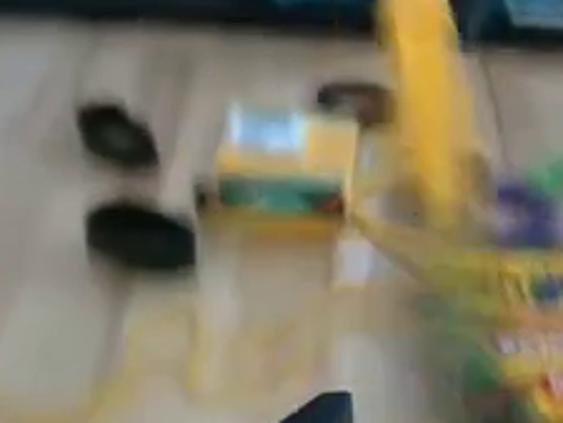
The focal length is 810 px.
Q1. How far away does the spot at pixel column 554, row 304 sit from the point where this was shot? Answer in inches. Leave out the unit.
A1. 13.4

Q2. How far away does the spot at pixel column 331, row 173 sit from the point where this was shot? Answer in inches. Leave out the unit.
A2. 16.7

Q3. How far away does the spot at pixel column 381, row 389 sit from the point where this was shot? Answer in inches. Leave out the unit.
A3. 12.6

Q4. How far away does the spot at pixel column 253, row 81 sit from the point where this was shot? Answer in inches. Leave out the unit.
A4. 21.0

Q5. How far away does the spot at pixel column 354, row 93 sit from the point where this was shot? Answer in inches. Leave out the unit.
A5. 20.4

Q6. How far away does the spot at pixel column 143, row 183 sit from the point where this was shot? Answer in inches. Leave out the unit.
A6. 17.4

